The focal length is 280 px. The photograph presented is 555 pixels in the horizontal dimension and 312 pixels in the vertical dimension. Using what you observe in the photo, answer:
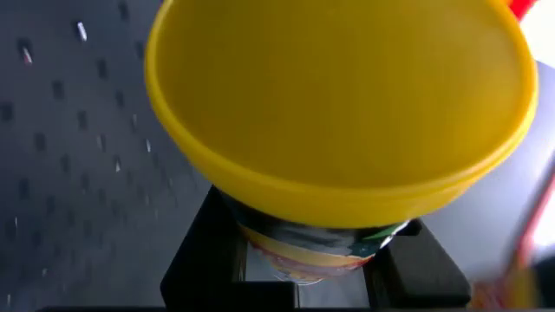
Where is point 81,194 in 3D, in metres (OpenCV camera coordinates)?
(-0.160, 0.028, 0.231)

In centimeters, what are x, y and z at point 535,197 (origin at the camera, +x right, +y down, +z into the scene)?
(29.8, 4.3, 32.3)

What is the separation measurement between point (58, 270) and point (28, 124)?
153 mm

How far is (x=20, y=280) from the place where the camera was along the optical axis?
234 millimetres

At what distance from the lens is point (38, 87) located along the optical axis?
169 millimetres

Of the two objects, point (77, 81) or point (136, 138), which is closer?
point (77, 81)

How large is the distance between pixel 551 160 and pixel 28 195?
0.546 metres

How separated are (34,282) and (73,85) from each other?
18.4 cm

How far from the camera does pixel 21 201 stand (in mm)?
199

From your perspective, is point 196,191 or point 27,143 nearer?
point 27,143

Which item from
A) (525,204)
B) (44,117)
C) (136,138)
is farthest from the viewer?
(525,204)

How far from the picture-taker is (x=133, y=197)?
0.273 metres

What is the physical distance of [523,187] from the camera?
1.082ft

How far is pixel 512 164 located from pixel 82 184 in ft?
1.538

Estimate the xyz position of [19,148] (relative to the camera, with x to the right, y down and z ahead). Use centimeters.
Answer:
(-16.4, -0.7, 17.9)

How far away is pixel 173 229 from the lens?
30.8 cm

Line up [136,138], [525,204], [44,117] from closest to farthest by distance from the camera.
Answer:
1. [44,117]
2. [136,138]
3. [525,204]

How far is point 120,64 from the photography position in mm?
195

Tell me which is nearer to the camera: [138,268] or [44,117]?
[44,117]

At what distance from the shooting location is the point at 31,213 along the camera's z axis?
8.24 inches

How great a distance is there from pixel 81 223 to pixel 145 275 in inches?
3.14

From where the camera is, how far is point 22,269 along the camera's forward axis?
230 mm

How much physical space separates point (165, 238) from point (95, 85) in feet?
0.573
